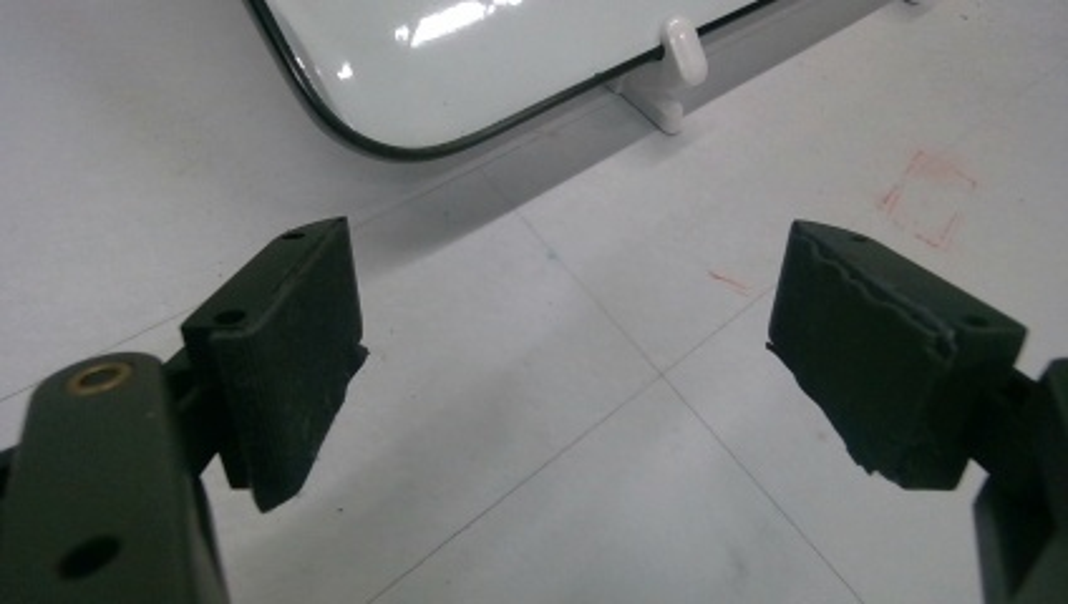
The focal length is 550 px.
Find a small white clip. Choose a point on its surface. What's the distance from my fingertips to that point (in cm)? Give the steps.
Where the fingertips would meet: at (558, 278), depth ≈ 10.8 cm
Small white clip: at (651, 84), depth ≈ 19.7 cm
Ahead = object depth - fingertip depth = 19.7 - 10.8 = 8.9 cm
Right of the fingertips ≈ 3.7 cm
Down from the fingertips ≈ -7.4 cm
Total distance = sqrt(ahead^2 + right^2 + down^2) = sqrt(8.9^2 + 3.7^2 + (-7.4)^2) = 12.2 cm
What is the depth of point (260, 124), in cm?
19.0
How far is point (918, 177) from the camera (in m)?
0.211
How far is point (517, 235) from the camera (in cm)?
17.8
